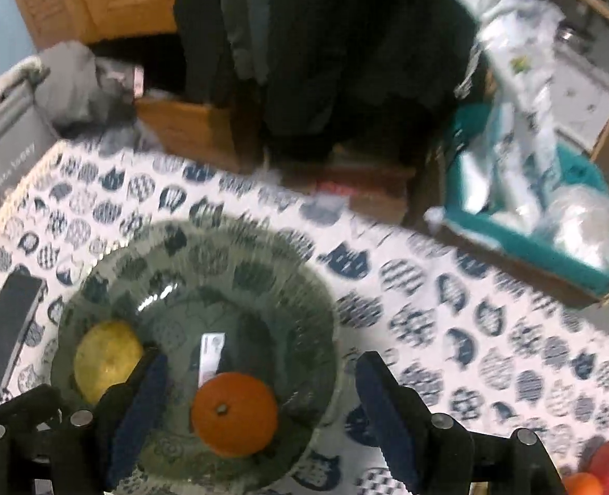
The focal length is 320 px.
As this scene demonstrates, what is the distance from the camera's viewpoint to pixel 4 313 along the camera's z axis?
249mm

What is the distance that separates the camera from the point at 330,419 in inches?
8.42

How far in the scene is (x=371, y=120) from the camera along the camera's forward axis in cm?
54.0

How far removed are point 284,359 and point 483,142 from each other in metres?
0.431

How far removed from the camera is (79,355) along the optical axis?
0.196 meters

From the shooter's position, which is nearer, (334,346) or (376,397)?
(376,397)

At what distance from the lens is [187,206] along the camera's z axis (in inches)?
12.92

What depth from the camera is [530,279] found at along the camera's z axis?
0.388 m

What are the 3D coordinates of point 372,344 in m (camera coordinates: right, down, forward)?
(0.056, 0.076, 0.244)

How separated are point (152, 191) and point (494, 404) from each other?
1.389ft

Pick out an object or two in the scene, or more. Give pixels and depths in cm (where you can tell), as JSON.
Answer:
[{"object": "yellow fruit", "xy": [108, 359], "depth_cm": 19.7}, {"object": "orange", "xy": [234, 415], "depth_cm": 18.2}, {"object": "bowl", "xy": [274, 276], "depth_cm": 29.3}, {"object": "teal bin", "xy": [534, 235]}]

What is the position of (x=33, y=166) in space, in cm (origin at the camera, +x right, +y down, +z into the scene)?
(-46.0, -15.5, 39.6)

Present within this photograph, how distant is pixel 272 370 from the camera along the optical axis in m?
0.247

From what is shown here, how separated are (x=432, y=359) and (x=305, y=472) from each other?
5.23 inches

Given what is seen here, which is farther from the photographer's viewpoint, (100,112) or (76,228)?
(100,112)

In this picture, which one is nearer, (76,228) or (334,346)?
(334,346)

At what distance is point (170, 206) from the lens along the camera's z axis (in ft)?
1.087

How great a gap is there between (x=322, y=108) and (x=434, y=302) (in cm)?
33.4
